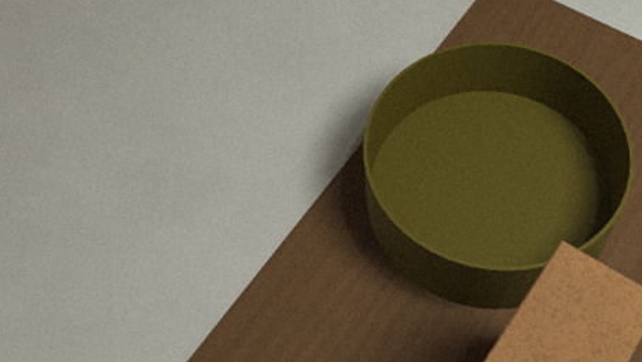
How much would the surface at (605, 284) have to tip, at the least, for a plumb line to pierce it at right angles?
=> 0°
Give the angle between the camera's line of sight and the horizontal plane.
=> 59°
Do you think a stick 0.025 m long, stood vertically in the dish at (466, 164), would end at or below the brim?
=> yes
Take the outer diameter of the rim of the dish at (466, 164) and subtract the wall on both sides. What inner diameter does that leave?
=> 0.143 m
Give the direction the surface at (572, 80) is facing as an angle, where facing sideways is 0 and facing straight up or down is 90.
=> 0°
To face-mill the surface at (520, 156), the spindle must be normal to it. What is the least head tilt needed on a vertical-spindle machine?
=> 0°
